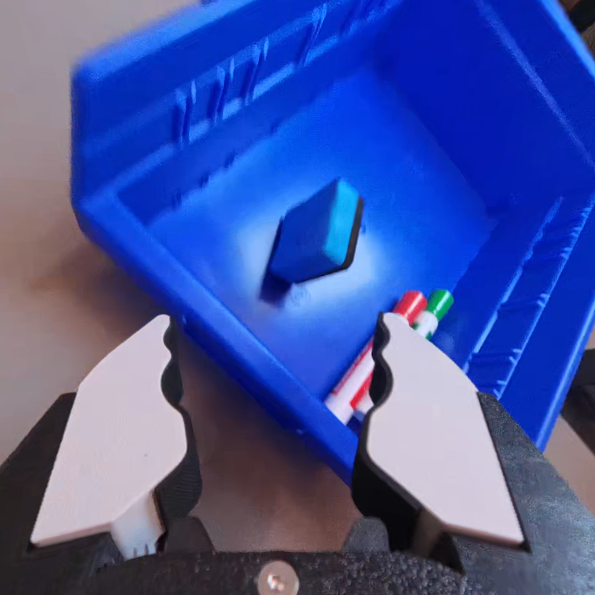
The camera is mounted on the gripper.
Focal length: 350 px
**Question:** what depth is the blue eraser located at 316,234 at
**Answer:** approx. 0.194 meters

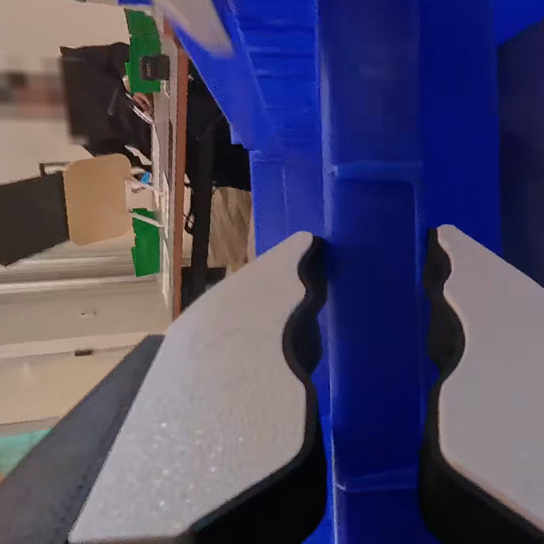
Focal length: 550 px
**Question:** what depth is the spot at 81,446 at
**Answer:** approx. 0.079 meters

